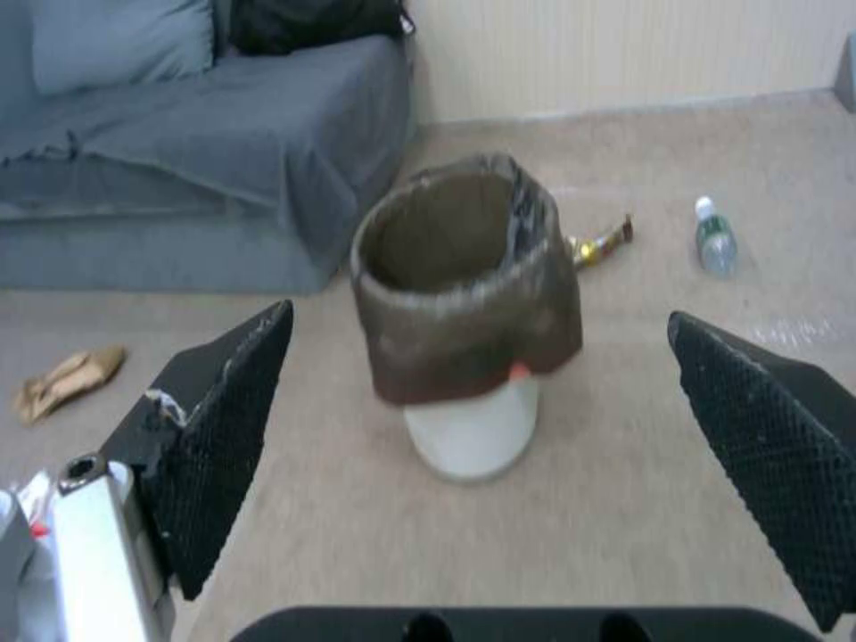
Edge to edge, the bin at x=468, y=339 spans 25.1cm.
